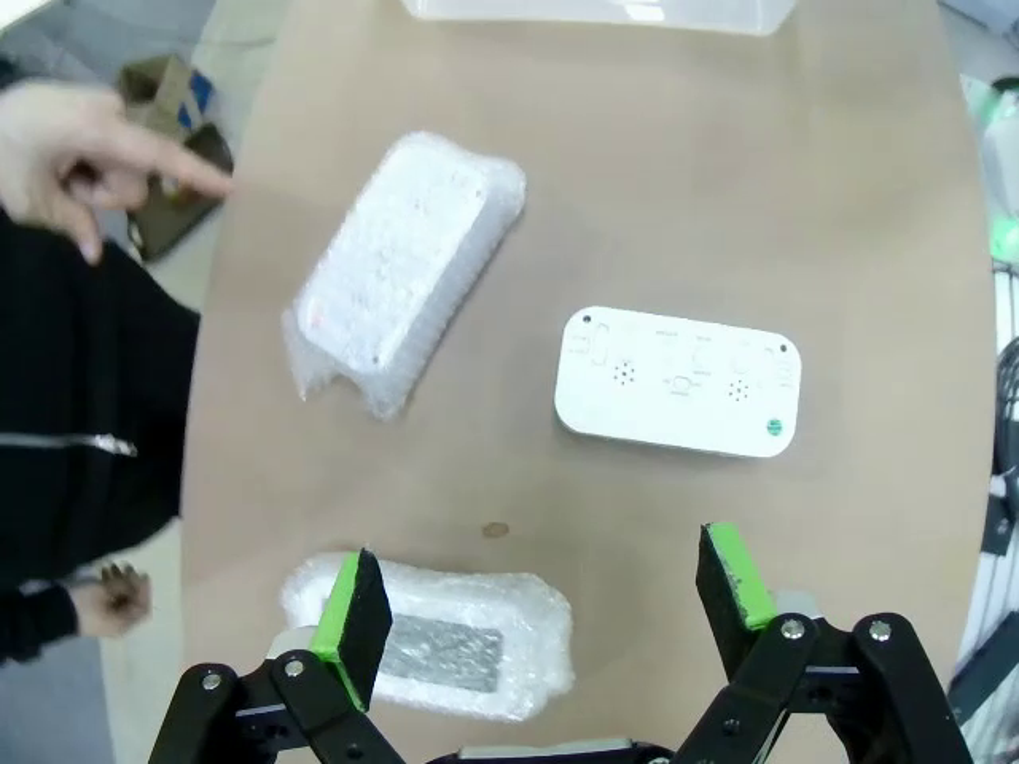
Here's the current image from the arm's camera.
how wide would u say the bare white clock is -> 6.9 centimeters.
